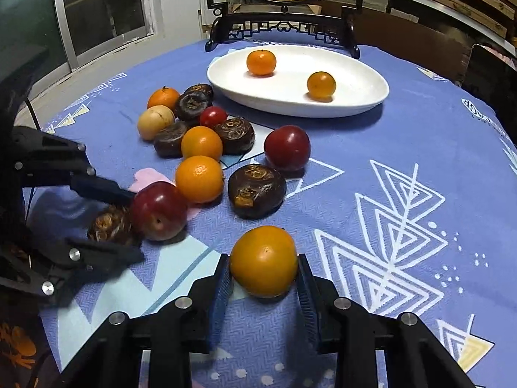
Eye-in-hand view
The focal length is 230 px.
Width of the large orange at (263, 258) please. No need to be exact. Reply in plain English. The breadth of the large orange at (263, 258) is about 3 cm.
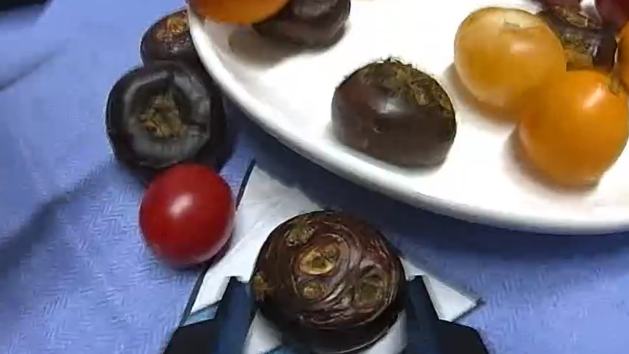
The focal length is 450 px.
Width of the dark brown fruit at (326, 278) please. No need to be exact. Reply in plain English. The breadth of the dark brown fruit at (326, 278) is about 4 cm.
